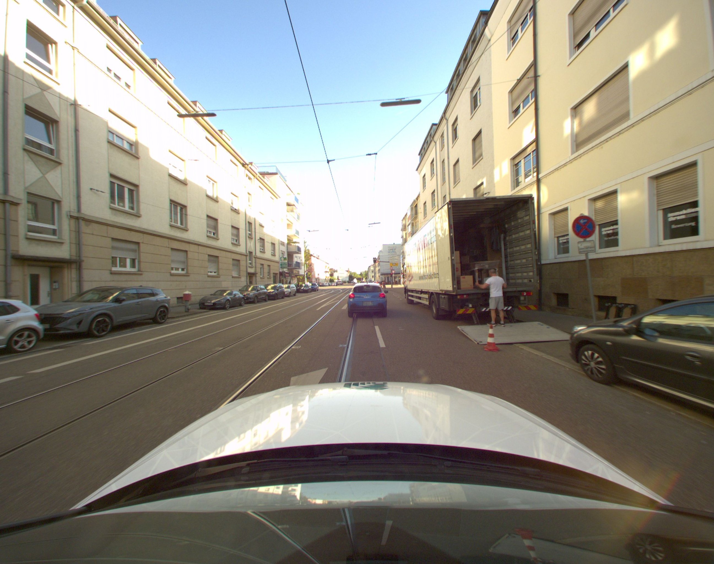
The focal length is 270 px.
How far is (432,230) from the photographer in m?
10.2

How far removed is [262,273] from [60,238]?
22.9 metres

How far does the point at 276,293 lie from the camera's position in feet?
86.8

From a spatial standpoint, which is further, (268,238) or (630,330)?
(268,238)

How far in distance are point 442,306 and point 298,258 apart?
4558 cm

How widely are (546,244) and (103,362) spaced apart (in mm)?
14159

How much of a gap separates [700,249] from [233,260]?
95.2ft

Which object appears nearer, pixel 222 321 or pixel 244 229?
pixel 222 321

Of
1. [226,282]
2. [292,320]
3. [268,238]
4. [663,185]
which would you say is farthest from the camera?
[268,238]

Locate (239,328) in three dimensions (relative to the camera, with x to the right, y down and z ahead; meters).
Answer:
(-4.36, 1.68, 9.50)

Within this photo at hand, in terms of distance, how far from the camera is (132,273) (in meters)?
14.6

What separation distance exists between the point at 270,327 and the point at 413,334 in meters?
5.09

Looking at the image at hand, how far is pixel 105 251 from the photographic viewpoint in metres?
13.2

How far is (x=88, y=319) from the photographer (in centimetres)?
849

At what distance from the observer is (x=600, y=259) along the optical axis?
8.25 m

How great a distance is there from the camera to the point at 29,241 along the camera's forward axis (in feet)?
33.4

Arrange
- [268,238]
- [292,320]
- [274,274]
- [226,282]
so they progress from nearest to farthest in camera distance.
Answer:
[292,320], [226,282], [268,238], [274,274]

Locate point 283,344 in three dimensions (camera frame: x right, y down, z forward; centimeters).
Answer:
(-201, 162, 680)

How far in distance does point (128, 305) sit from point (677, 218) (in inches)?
661

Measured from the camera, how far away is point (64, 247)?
11364 mm

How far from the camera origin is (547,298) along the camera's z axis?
420 inches

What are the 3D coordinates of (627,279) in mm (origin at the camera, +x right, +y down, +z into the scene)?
(7366, -29, 7425)
